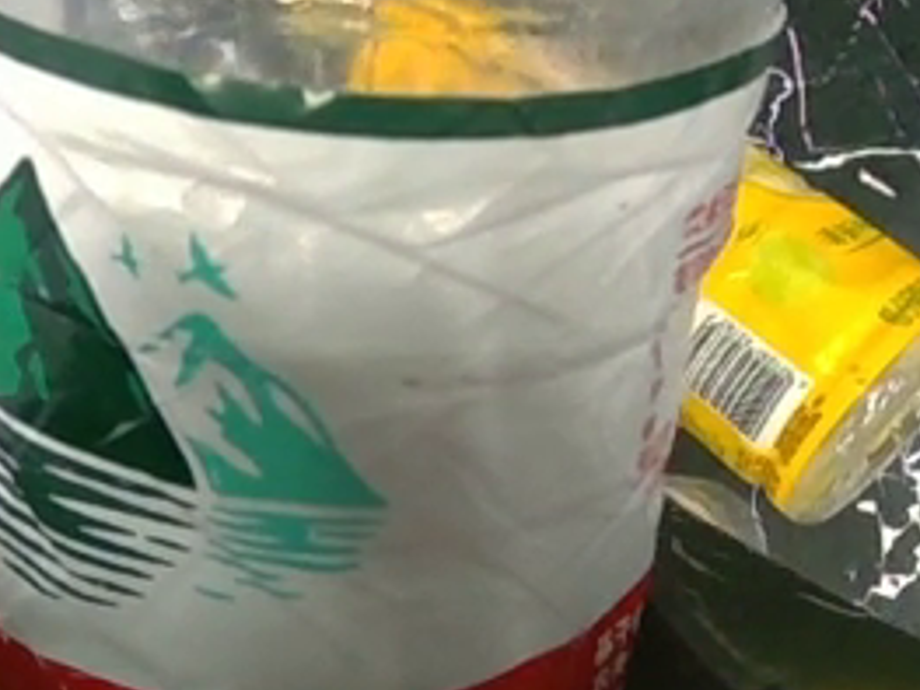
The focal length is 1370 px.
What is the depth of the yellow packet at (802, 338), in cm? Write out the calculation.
Real size ≈ 6.7 cm
Edge pixels: (719, 457), (880, 228)
Apparent size = √((880 - 719)² + (457 - 228)²) = 280 px
Depth = focal length × real size / apparent size = 1370 × 6.7 / 280 = 32.8 cm
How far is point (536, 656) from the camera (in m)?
0.08
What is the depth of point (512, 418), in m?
0.07
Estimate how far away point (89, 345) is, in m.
0.07
